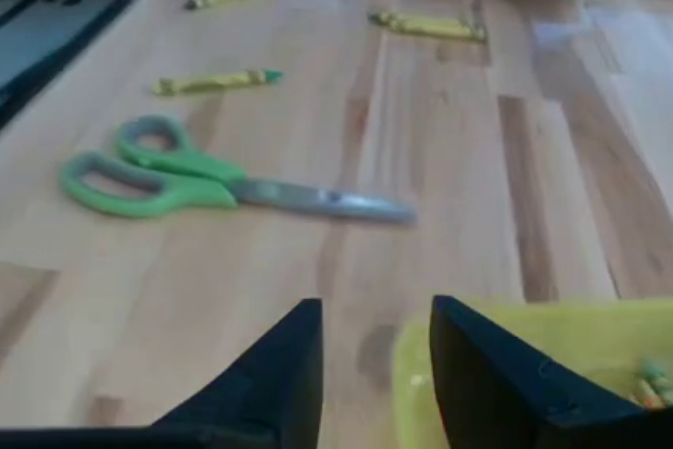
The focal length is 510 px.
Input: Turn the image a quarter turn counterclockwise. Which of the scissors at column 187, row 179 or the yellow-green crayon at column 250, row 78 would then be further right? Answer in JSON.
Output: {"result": "the scissors"}
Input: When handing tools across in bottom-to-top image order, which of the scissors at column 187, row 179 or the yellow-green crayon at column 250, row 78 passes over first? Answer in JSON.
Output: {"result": "the scissors"}
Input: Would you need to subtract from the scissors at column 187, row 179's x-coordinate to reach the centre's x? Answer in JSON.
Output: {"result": "no"}
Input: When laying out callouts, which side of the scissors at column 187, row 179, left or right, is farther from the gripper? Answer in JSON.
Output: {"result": "left"}
